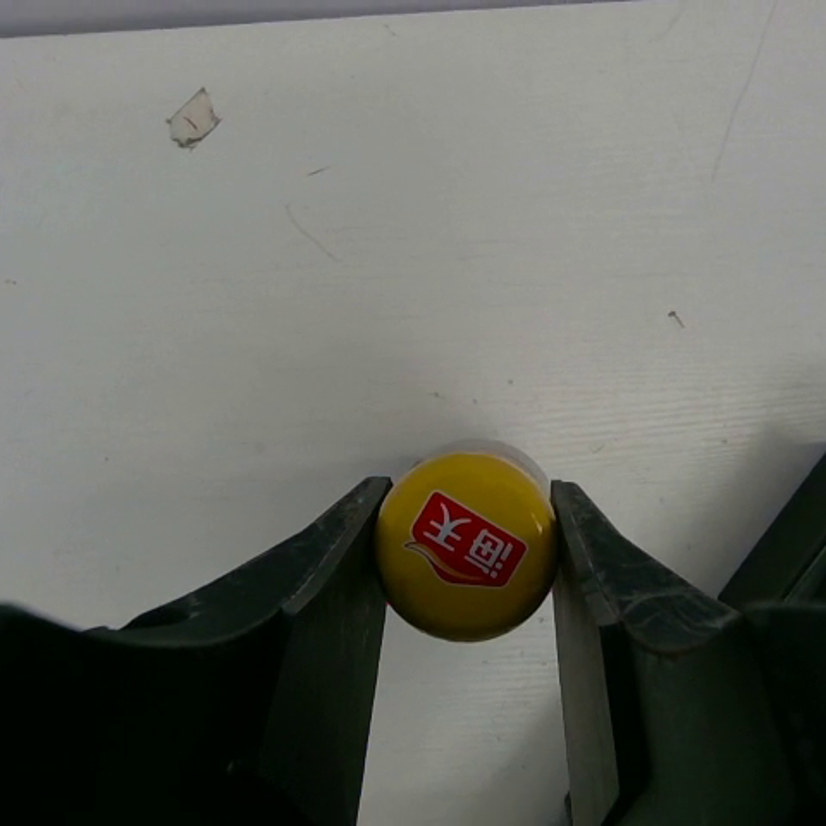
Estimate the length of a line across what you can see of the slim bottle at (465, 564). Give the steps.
True size: about 3.3 cm
Opposite edges: (465, 453), (465, 641)
Size in the image = 641 - 453 = 188 px
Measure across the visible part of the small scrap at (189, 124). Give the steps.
True size: about 2.7 cm
Opposite edges: (173, 140), (211, 105)
Size in the image = sqrt((211 - 173)^2 + (140 - 105)^2) = 52 px
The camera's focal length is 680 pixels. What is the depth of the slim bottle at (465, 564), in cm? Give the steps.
Distance from the camera = focal length * true size / size in the image = 680 * 3.3 / 188 = 11.9 cm
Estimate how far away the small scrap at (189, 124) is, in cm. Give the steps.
Distance from the camera = focal length * true size / size in the image = 680 * 2.7 / 52 = 35.3 cm
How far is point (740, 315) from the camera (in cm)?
34.1
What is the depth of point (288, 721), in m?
0.072
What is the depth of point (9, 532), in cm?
33.4
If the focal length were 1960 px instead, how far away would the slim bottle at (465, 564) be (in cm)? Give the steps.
Distance from the camera = focal length * true size / size in the image = 1960 * 3.3 / 188 = 34.4 cm
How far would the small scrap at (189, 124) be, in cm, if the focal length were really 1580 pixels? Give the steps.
Distance from the camera = focal length * true size / size in the image = 1580 * 2.7 / 52 = 82.0 cm
